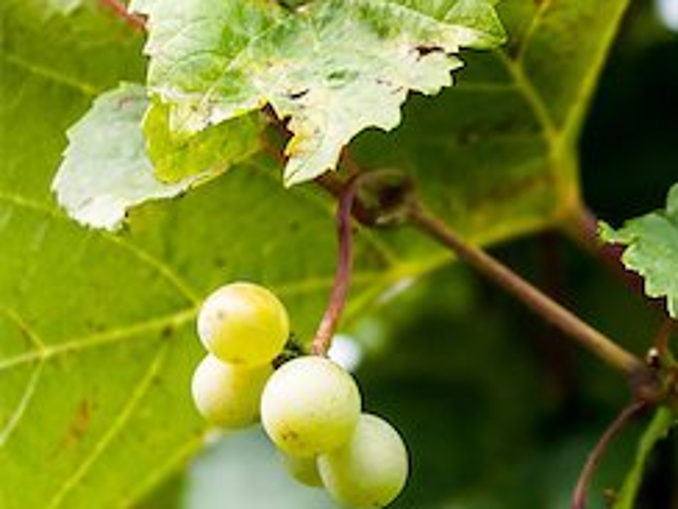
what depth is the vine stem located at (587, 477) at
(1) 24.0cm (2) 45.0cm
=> (2) 45.0cm
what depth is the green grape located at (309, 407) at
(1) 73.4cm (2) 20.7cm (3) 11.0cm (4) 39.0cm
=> (4) 39.0cm
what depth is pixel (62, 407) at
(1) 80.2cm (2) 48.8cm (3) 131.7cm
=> (2) 48.8cm
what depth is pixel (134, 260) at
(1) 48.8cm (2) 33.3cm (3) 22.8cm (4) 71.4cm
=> (1) 48.8cm
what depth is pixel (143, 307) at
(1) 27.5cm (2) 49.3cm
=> (2) 49.3cm
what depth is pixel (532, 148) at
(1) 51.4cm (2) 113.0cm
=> (1) 51.4cm
